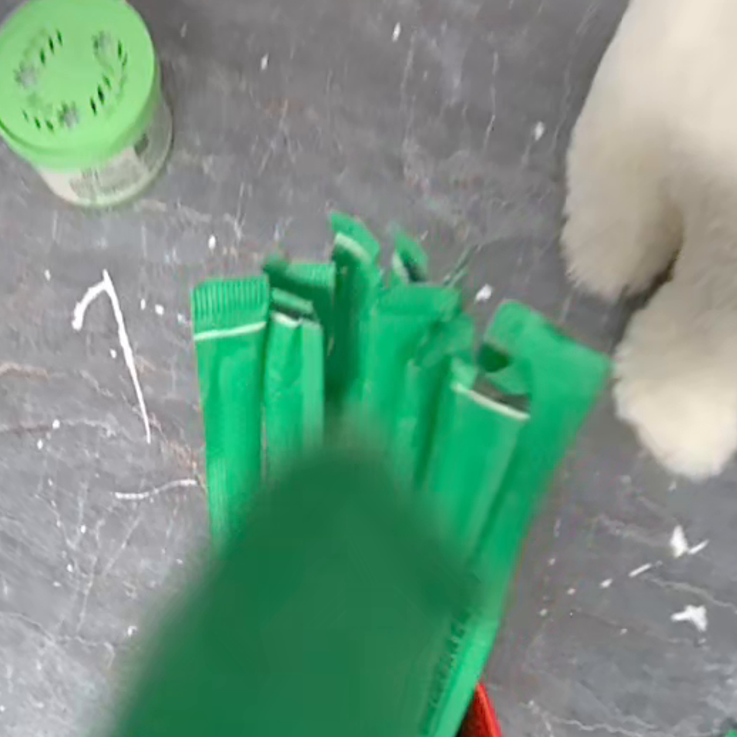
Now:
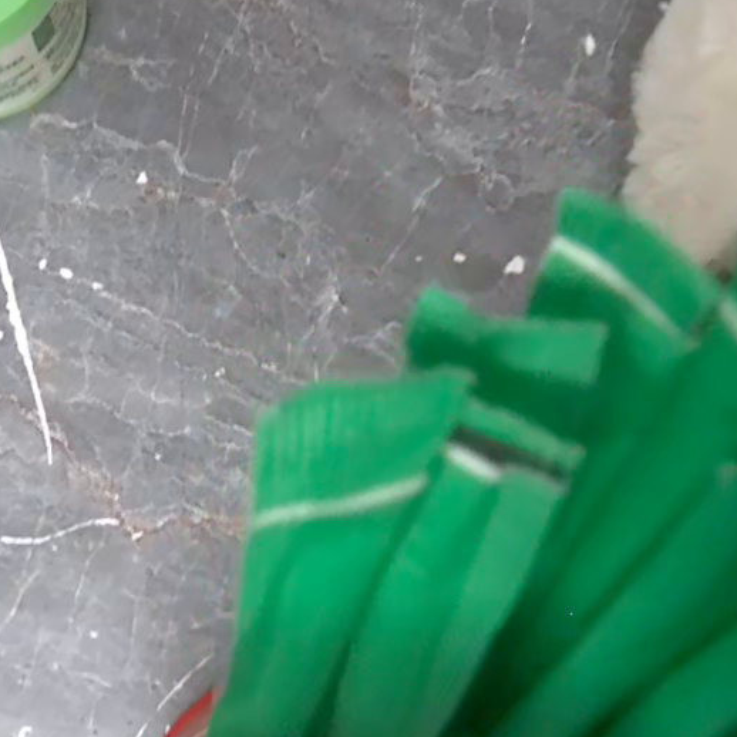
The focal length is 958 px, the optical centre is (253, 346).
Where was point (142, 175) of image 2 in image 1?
[212, 239]
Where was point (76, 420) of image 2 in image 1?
[166, 411]
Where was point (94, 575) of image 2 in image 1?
[180, 520]
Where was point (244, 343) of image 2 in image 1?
hidden
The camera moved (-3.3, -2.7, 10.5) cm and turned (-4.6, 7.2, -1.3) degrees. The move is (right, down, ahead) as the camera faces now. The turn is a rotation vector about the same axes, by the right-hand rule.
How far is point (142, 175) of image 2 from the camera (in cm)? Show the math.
In image 1: (212, 239)
Lens distortion: small, but non-square pixels can throw off triangulation
Depth by eye ≈ 27.9 cm
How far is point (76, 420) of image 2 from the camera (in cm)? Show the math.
In image 1: (166, 411)
Lens distortion: small
Corrected for the turn = (166, 411) rotated by (4.6, -7.2, 1.3) degrees = (42, 331)
Shift in y = 331 - 420 = -89 px
Pixels from centre = 331 - 346 = -15 px
Depth = (focal length * move down - pixels from centre * move ahead) / shift = (958 * (-2.7) - (-15) * 10.5) / (-89) = (-2586.6 - (-157.5)) / (-89) = -2429.1 / (-89) = 27.3 cm
